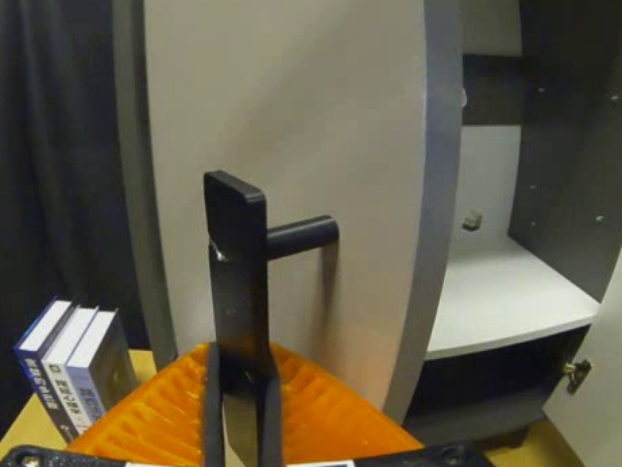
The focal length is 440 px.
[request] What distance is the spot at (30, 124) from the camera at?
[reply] Roughly 26.3 cm from the viewpoint.
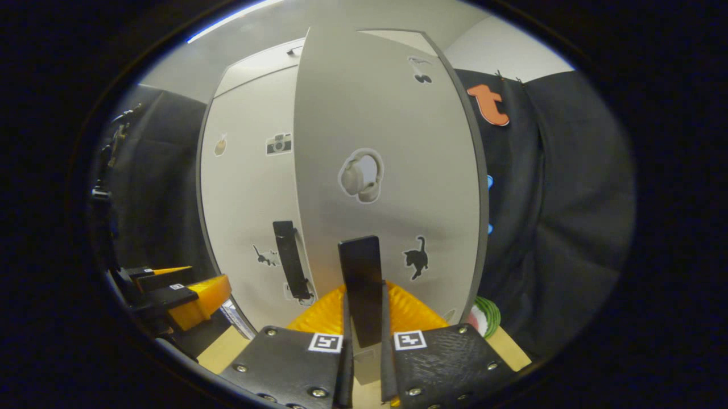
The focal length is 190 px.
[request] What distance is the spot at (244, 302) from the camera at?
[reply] Roughly 27.7 cm from the viewpoint.
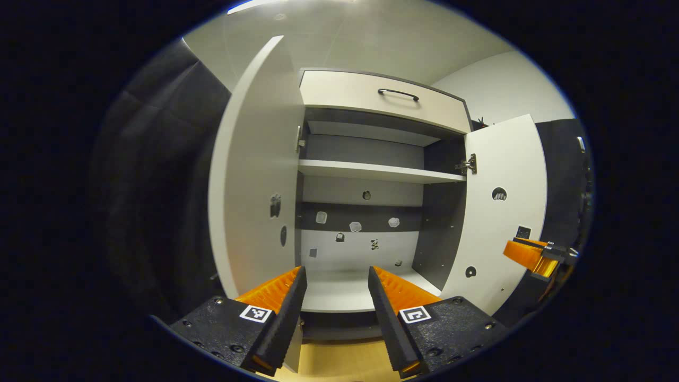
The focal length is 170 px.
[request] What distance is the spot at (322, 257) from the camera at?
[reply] Roughly 34.8 cm from the viewpoint.
